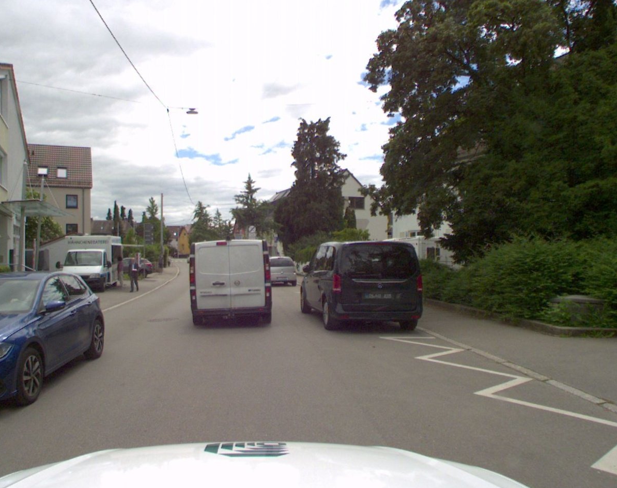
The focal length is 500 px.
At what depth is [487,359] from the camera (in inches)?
305

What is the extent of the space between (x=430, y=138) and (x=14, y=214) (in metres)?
17.6

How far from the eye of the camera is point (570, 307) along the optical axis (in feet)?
33.0

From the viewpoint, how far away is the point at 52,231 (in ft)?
122

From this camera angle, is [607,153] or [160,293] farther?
[160,293]

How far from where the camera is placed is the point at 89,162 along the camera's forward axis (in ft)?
159

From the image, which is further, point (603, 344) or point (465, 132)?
point (465, 132)

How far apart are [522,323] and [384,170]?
7.80m

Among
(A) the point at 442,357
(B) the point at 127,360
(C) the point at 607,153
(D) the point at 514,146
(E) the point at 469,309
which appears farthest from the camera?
(D) the point at 514,146

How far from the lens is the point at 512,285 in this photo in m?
11.1

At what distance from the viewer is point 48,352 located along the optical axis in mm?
5544

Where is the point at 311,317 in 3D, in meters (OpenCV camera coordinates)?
(-0.02, 1.80, 12.51)

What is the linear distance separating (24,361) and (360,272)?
657cm

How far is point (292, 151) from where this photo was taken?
155ft

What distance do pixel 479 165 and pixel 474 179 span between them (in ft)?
2.34

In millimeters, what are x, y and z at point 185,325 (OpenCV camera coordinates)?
(-2894, 1857, 11261)

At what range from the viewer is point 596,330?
964 cm

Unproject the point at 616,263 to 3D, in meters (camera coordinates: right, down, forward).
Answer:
(5.53, 0.36, 10.11)

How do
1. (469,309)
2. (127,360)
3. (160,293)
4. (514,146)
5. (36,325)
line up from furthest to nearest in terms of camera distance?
(160,293) → (514,146) → (469,309) → (127,360) → (36,325)

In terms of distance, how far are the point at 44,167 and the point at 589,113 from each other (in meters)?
46.8

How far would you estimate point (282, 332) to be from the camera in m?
10.0

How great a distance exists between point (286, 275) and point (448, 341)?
58.4 ft
